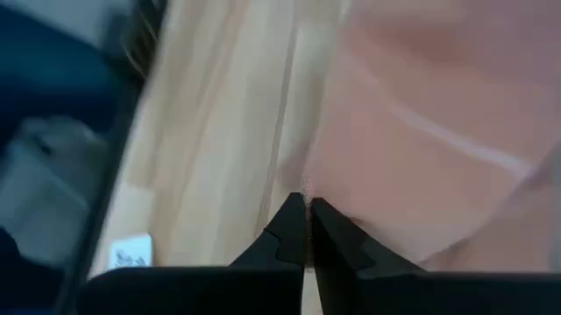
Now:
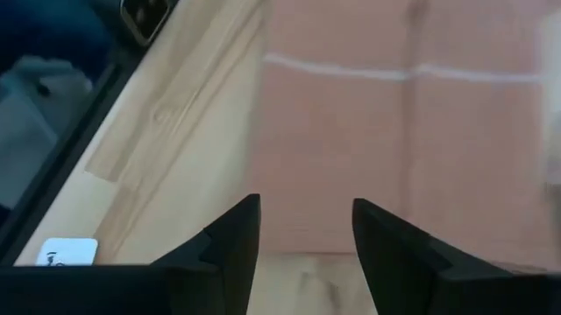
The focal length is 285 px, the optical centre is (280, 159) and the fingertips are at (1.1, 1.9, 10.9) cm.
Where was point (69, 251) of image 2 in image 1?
[132, 247]
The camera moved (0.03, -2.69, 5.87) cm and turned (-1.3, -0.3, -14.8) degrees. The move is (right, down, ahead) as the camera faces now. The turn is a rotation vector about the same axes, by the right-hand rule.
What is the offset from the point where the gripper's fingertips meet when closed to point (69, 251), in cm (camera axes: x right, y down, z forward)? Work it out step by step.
Match in image 1: (132, 247)
Lens distortion: small
Corrected for the turn = (132, 247) rotated by (1.3, 0.3, 14.8) degrees = (118, 200)
Shift in y = 200 - 251 = -51 px
Pixels from centre = 200 - 159 = 41 px
Depth = (focal length * move down - pixels from centre * move ahead) / shift = (285 * (-2.69) - 41 * 5.87) / (-51) = (-766.65 - 240.67) / (-51) = -1007.32 / (-51) = 19.8 cm
Right of the camera: about -14.8 cm
Down from the camera: about 6.5 cm
From the fingertips = (right, down, depth) - fingertips = (-14.8, 6.5, 19.8) - (1.1, 1.9, 10.9) = (-15.9, 4.6, 8.9) cm
Would the fingertips close on that exact spot? no
